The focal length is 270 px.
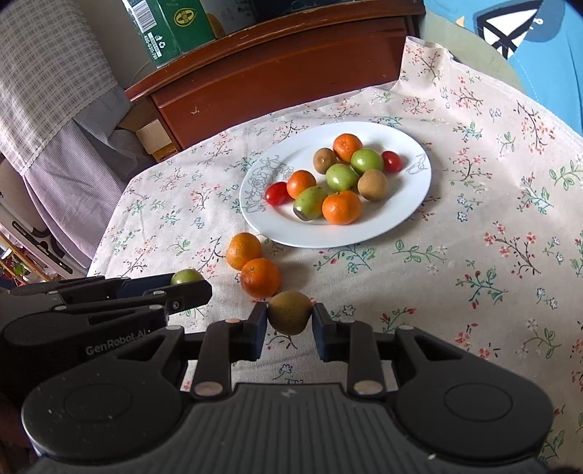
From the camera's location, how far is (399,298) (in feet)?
0.600

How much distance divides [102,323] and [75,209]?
0.653m

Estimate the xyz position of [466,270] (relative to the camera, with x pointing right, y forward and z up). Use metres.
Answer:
(0.137, 0.175, -0.019)

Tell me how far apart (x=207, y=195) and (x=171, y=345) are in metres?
0.293

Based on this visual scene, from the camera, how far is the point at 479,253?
0.179 meters

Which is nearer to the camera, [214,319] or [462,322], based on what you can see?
[462,322]

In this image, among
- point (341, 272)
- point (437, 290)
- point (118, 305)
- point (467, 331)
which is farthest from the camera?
point (341, 272)

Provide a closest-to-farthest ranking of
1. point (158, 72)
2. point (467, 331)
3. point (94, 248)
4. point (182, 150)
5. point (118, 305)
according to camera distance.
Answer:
point (118, 305) → point (467, 331) → point (158, 72) → point (182, 150) → point (94, 248)

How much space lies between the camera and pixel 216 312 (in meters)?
0.225

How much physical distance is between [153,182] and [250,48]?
280 mm

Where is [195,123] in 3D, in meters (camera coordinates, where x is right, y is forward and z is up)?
(-0.160, 0.418, 0.211)

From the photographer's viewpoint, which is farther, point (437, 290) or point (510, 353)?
point (437, 290)

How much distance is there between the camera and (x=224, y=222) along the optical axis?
29.6cm

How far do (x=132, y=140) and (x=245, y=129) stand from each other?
336 millimetres

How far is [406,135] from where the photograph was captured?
27.5 centimetres

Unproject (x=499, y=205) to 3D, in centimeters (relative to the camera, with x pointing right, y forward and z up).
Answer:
(19.4, 19.3, 3.7)

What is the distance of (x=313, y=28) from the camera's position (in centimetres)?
30.0

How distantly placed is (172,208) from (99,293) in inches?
8.47

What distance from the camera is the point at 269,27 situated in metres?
0.289

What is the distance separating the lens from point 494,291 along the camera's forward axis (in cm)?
15.6

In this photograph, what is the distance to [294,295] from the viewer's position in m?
0.142

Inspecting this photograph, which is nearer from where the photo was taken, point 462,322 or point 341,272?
point 462,322

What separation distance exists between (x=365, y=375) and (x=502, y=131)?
11.92 inches
